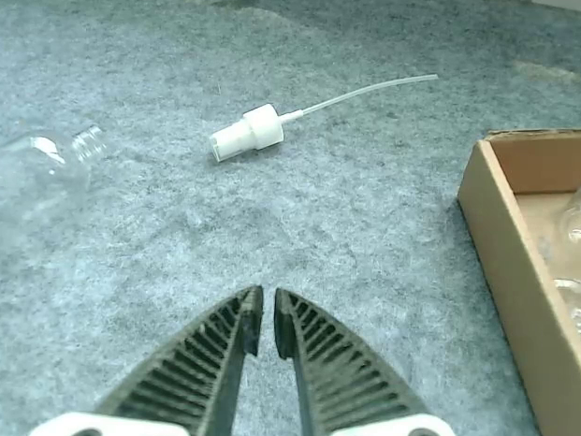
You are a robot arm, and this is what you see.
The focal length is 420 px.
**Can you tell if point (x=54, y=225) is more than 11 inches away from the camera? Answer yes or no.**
no

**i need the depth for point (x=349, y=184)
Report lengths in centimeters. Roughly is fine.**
24 centimeters

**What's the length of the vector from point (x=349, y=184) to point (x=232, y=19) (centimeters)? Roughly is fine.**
20 centimeters

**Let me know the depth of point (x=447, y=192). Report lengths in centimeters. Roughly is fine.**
23 centimeters

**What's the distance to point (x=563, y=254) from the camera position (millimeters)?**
203 millimeters

